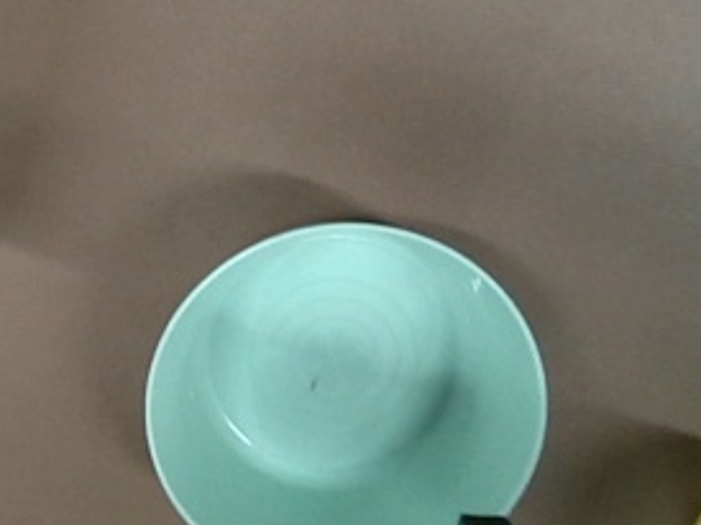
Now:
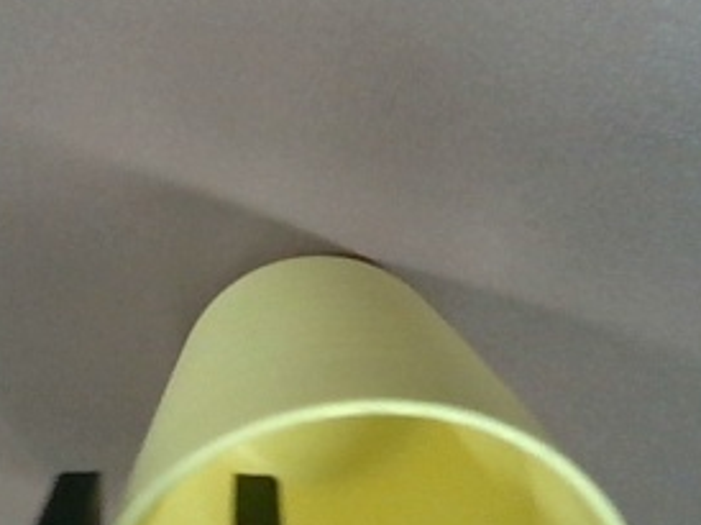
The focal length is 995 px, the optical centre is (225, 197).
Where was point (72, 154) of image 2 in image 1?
[637, 418]
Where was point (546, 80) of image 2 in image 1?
out of view
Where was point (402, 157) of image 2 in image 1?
out of view
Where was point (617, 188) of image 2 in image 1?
out of view
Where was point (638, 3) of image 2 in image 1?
out of view
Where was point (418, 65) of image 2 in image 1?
out of view
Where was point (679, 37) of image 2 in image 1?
out of view
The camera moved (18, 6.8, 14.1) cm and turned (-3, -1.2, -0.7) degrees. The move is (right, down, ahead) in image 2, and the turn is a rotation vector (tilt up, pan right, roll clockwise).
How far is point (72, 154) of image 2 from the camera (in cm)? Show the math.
Match in image 1: (637, 418)
Lens distortion: small
With the camera's turn undone = (637, 418) rotated by (3, 1.2, 0.7) degrees = (655, 371)
Disparity in x = 655 - 72 = 583 px
Pixels from centre = 655 - 225 = 430 px
Depth = (focal length * move right - pixels from centre * move ahead) / disparity = (995 * 18 - 430 * 14.1) / 583 = (17910 - 6063) / 583 = 11847 / 583 = 20.3 cm
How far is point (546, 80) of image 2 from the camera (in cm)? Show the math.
Match in image 1: out of view, so can't triangulate
Depth by eye ~ 19.1 cm
